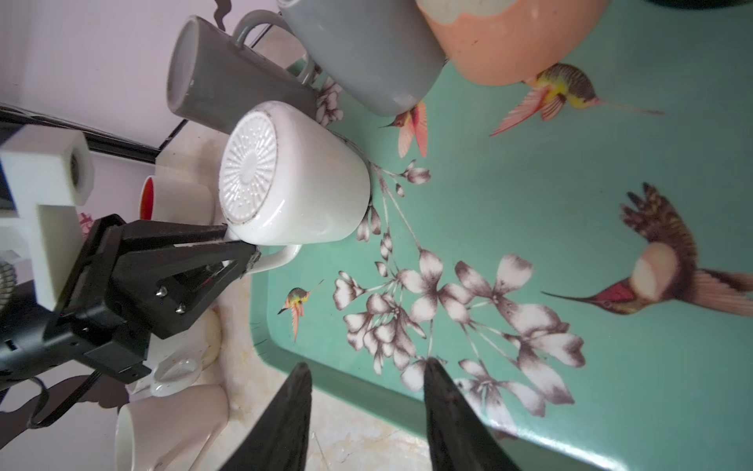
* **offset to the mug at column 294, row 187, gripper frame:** left by 0.047 m / up by 0.034 m / forward by 0.097 m
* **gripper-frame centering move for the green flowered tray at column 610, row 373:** right by 0.121 m / down by 0.032 m
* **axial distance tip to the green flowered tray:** 0.025 m
